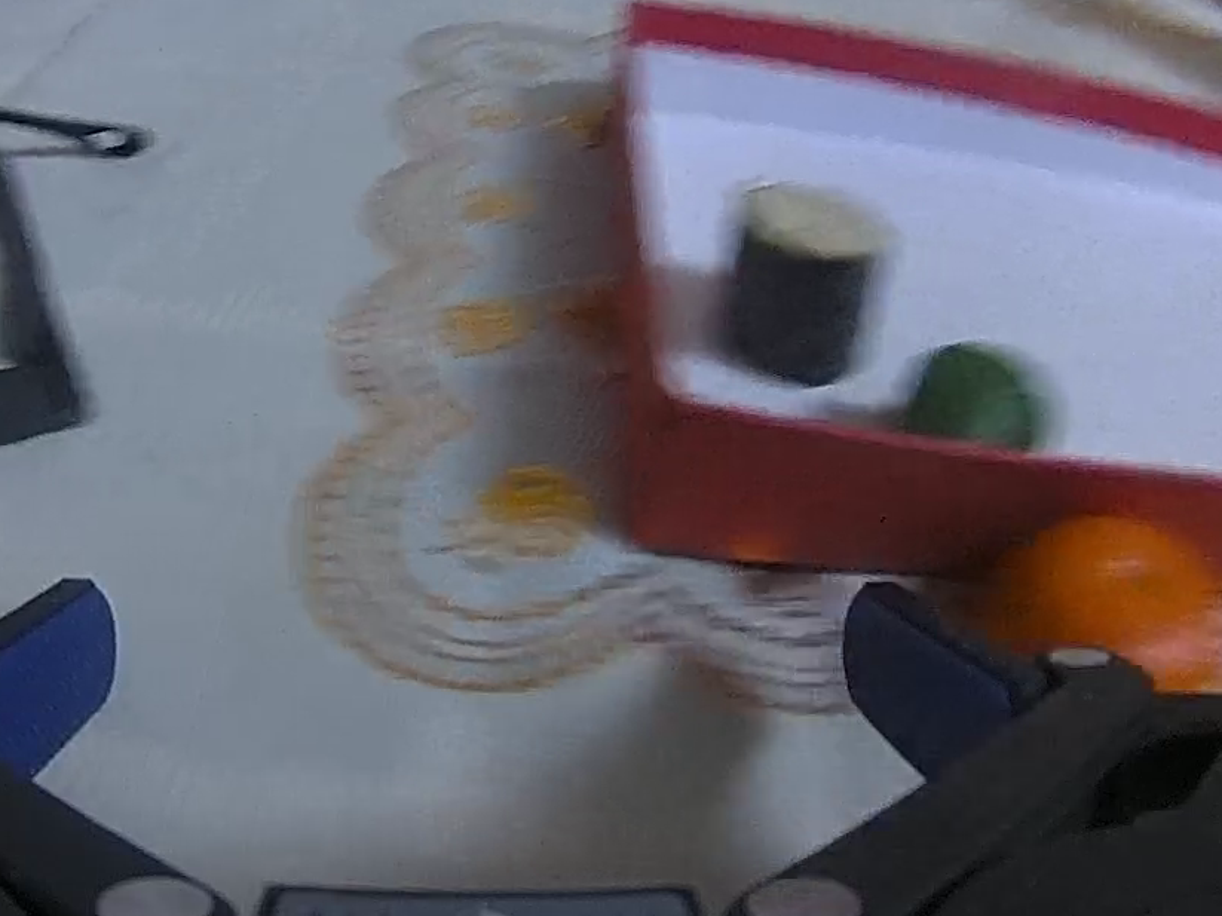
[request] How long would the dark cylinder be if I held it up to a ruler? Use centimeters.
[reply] 4.2
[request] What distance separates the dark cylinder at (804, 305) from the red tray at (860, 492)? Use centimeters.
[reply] 5.2
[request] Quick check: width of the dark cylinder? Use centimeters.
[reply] 2.9
